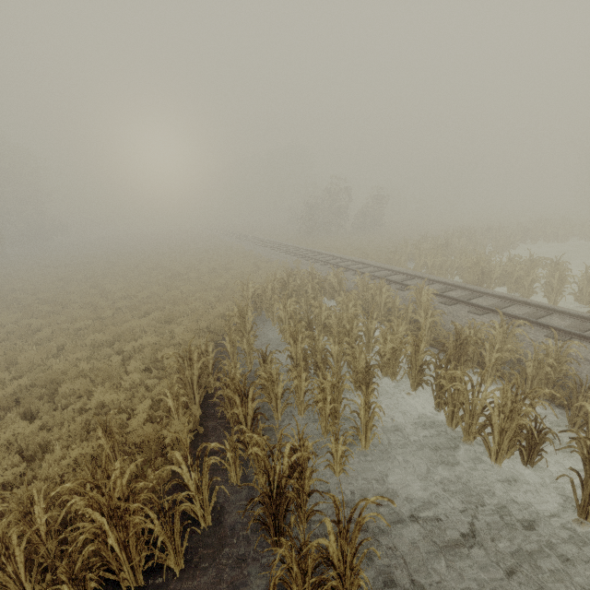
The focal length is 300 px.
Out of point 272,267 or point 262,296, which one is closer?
point 262,296

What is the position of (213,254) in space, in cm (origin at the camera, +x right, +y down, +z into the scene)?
(-798, -392, 2884)

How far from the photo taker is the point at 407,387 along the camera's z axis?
323 inches

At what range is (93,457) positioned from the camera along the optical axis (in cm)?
645

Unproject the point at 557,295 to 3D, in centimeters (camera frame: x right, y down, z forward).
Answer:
(1093, 2, 1229)

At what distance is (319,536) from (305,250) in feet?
75.7

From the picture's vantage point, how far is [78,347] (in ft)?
35.2

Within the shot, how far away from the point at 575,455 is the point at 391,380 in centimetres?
387

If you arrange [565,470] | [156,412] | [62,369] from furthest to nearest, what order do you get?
[62,369]
[156,412]
[565,470]

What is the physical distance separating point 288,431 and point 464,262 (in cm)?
1359

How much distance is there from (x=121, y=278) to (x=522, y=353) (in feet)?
75.7

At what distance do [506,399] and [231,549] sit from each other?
5.37 meters

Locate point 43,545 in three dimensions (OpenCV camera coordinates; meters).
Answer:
(-3.64, 3.62, 4.27)

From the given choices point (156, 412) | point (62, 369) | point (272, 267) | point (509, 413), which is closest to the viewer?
point (509, 413)

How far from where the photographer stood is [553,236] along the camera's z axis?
2516 centimetres

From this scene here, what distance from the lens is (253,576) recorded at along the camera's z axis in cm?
424

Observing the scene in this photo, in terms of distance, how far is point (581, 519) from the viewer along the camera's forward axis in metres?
4.61

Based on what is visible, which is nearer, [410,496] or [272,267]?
[410,496]

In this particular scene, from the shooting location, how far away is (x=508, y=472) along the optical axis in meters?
5.61

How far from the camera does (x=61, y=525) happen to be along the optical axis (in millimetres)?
4938

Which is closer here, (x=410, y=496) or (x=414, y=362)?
(x=410, y=496)
